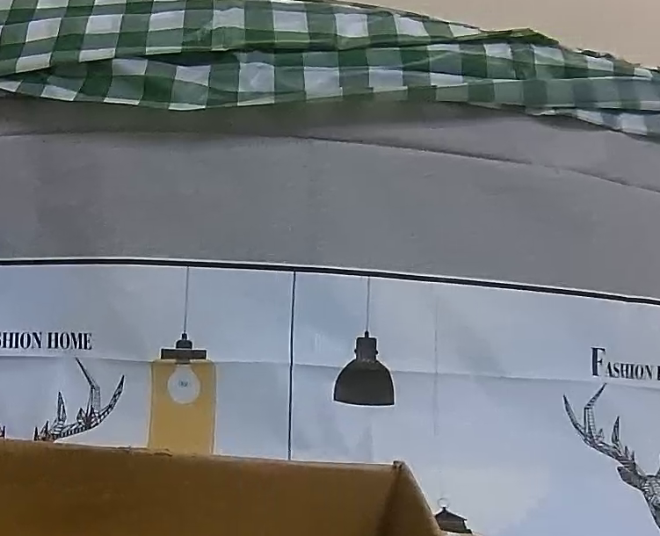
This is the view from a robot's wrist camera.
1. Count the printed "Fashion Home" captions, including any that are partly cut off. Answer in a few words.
Two, both partly cut off
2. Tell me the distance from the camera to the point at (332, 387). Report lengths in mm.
586 mm.
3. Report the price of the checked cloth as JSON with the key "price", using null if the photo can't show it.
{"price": null}
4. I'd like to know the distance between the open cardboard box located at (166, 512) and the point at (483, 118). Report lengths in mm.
480 mm.
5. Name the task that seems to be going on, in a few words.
Can't tell; no clear task visible
